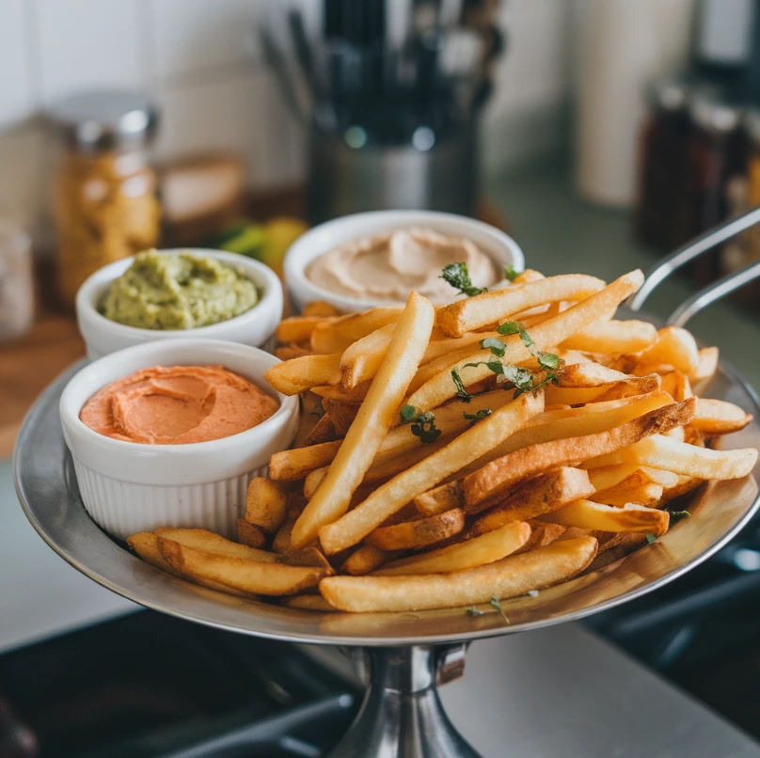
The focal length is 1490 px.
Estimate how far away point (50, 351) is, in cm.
85.5
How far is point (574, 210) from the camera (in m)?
1.132
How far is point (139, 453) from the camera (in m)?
0.543
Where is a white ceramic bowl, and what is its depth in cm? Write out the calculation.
Pixel: (378, 226)
Endpoints: (284, 265), (508, 235)
Size in pixels = sqrt((508 - 284)**2 + (265 - 235)**2) = 226 px
Real size ~ 10.6 cm
Distance from the camera = focal length * real size / size in pixels = 1490 * 10.6 / 226 = 69.9 cm
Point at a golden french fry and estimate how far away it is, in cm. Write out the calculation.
Pixel: (461, 582)
Endpoints: (327, 601), (593, 558)
Size in pixels = sqrt((593 - 327)**2 + (601 - 558)**2) = 269 px
Real size ~ 9.1 cm
Distance from the camera = focal length * real size / size in pixels = 1490 * 9.1 / 269 = 50.4 cm
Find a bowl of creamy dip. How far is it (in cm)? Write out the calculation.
Pixel: (173, 433)
Endpoints: (73, 465), (295, 397)
Size in pixels = sqrt((295 - 73)**2 + (465 - 397)**2) = 232 px
Real size ~ 8.7 cm
Distance from the camera = focal length * real size / size in pixels = 1490 * 8.7 / 232 = 55.9 cm
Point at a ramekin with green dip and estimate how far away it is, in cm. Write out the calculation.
Pixel: (178, 300)
Endpoints: (76, 307), (281, 292)
Size in pixels = sqrt((281 - 76)**2 + (307 - 292)**2) = 206 px
Real size ~ 8.9 cm
Distance from the camera = focal length * real size / size in pixels = 1490 * 8.9 / 206 = 64.4 cm
